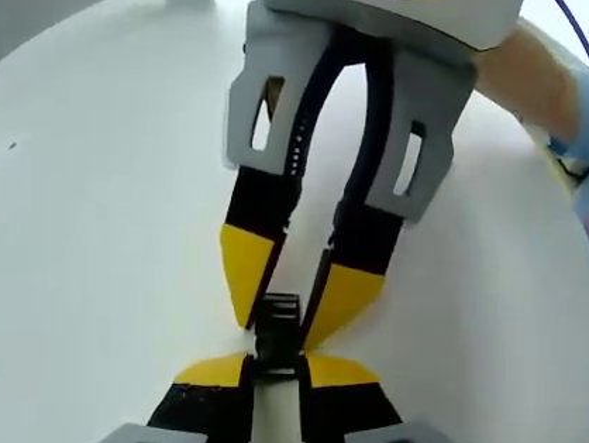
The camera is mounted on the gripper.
- please estimate depth for the spot at (410, 244)
A rough figure will do.
- 160 millimeters.
- Estimate the camera's range to the spot at (454, 216). A rough figure will do.
- 177 millimeters.
- Next: the spot at (422, 280) or the spot at (89, 116), which is closer to the camera?
- The spot at (422, 280).
- Distance between the spot at (454, 408) and the spot at (313, 295) please
A rough figure will do.
- 91 millimeters.
- I want to know how far the spot at (410, 244) is from the spot at (327, 277). A rough figure will do.
- 79 millimeters.
- How far does the spot at (313, 295) lie from the point of view of this shot? A rough figure will do.
- 110 millimeters.
